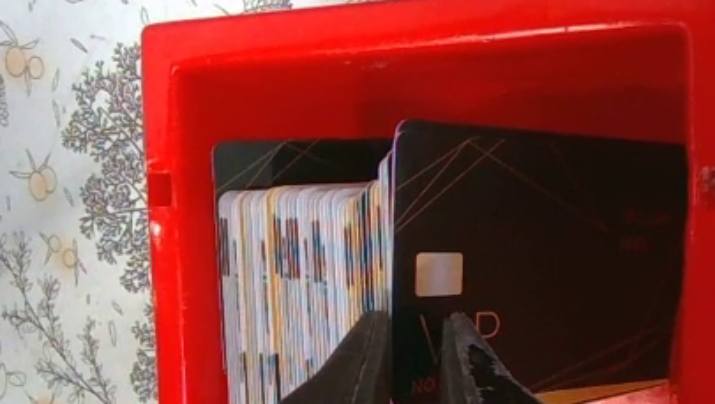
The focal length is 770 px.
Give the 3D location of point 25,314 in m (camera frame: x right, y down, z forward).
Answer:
(-0.127, 0.044, 0.303)

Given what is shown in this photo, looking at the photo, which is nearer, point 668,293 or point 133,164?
point 668,293

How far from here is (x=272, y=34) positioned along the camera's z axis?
15.5 centimetres

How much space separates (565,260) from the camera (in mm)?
153

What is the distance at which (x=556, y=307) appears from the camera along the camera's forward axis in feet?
0.499

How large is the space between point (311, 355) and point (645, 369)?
72mm

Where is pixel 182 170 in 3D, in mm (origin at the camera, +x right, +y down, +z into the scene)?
(-37, -7, 166)

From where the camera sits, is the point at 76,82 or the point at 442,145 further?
the point at 76,82

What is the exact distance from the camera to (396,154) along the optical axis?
0.477 feet

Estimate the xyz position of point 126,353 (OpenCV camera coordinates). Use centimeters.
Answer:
(-8.3, 5.5, 28.0)

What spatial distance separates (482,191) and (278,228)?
0.145ft

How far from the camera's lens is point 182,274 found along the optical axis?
0.549 feet

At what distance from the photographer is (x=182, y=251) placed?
167 millimetres

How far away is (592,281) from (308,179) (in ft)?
0.213

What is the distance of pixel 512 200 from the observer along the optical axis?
15.0 centimetres

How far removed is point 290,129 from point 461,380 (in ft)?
0.322

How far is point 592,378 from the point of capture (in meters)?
0.155

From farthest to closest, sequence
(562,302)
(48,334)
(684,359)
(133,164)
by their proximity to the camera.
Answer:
(48,334) → (133,164) → (562,302) → (684,359)

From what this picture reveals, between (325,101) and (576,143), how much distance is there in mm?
61

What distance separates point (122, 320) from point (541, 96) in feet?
0.579

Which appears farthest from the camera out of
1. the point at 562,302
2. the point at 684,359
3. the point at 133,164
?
the point at 133,164

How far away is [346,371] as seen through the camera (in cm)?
10.8

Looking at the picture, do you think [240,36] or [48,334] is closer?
[240,36]
